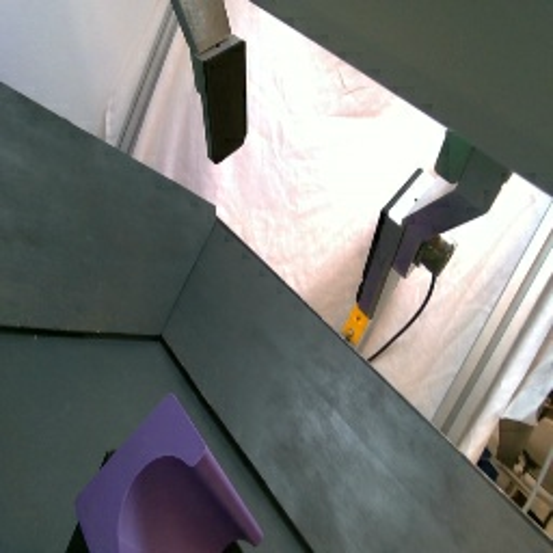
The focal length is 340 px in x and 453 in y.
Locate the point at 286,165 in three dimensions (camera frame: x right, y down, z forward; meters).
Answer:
(0.034, -0.181, 0.720)

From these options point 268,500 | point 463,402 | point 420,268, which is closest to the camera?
point 268,500

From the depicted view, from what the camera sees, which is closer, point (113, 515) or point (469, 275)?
point (113, 515)

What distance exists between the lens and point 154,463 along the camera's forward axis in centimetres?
16.7

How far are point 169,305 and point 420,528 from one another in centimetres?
41.4

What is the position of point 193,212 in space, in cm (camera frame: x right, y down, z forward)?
(-14.1, -9.1, 62.1)

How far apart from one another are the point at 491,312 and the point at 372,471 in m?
0.27

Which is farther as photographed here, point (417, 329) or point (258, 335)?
point (417, 329)

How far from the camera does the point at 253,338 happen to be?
522 mm

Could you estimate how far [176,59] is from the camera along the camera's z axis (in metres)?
0.93

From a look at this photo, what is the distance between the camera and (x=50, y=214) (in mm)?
402

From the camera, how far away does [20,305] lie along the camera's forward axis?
36.2 centimetres

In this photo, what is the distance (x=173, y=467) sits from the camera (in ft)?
0.56

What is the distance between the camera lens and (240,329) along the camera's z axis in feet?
1.74

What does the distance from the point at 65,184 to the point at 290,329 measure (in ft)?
1.13

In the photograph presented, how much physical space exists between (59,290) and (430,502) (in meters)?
0.48

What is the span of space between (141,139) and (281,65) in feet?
1.45

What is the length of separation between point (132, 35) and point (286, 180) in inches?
23.41

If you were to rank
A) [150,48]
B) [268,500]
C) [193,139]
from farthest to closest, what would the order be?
[150,48]
[193,139]
[268,500]

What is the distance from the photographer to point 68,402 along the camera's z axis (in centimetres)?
33.6

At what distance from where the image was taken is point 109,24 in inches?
34.70

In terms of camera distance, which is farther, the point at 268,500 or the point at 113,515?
the point at 268,500

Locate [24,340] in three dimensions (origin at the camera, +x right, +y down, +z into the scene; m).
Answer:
(-0.266, 0.050, 0.363)
